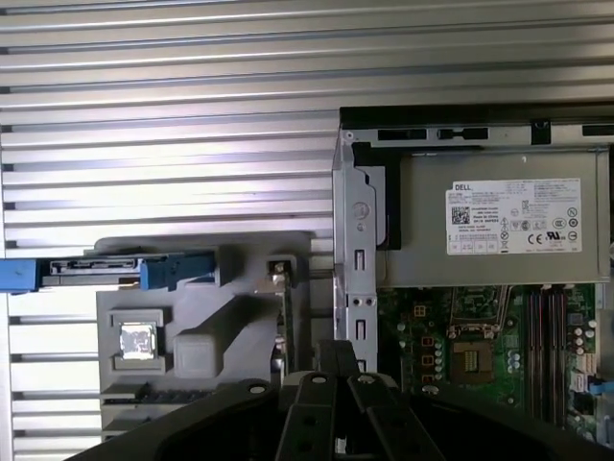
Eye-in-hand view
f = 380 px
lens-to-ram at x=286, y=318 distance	299 mm
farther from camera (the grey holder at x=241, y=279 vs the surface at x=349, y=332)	the grey holder at x=241, y=279
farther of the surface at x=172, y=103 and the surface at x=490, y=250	the surface at x=172, y=103
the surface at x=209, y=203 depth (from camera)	383 mm
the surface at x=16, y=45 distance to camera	389 mm
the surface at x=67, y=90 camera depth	387 mm
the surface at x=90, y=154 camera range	387 mm
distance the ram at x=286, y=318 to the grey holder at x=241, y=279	95 mm
